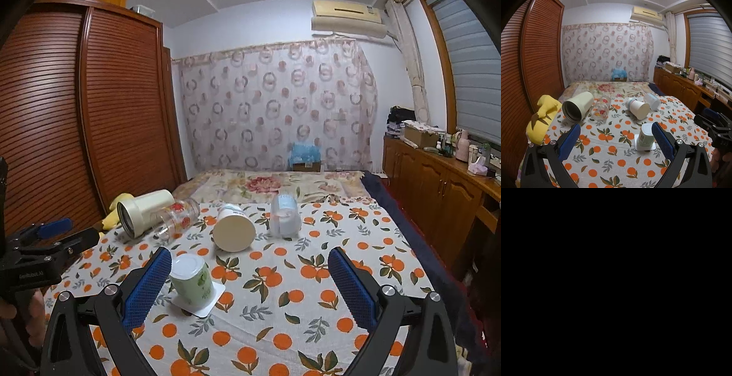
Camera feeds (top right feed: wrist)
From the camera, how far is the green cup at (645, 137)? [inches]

7.8 inches.

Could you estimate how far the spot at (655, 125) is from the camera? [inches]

3.9 inches.

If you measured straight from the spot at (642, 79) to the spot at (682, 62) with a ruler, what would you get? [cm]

120.0 centimetres.

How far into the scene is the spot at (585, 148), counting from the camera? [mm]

214 millimetres.

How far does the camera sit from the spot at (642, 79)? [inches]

90.9 inches.

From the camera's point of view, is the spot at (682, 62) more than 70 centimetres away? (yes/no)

Yes.

